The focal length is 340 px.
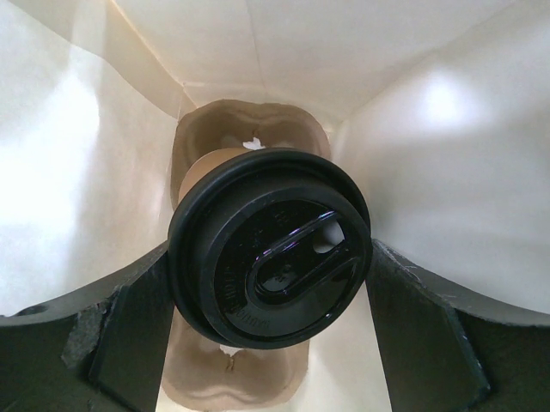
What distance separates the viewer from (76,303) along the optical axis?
8.1 cm

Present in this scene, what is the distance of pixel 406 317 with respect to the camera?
0.334ft

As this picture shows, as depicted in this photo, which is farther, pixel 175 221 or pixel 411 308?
pixel 175 221

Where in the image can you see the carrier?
(249, 129)

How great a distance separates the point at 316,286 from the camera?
13.0 centimetres

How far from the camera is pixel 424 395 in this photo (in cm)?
9.1

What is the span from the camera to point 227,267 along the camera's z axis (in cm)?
11.8

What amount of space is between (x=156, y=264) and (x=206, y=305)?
22 millimetres

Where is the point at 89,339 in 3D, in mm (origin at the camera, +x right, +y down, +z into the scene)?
(-43, 30, 75)

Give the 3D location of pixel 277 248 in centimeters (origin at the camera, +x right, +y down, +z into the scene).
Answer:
(0.0, 1.4, 12.1)

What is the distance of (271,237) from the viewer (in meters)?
0.122

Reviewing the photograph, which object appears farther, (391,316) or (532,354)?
(391,316)

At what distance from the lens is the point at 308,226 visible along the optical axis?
123 millimetres

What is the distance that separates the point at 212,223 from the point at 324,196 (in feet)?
0.133

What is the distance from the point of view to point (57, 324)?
64 millimetres

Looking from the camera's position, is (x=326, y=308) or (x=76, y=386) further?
(x=326, y=308)

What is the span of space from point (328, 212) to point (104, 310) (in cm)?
7.8
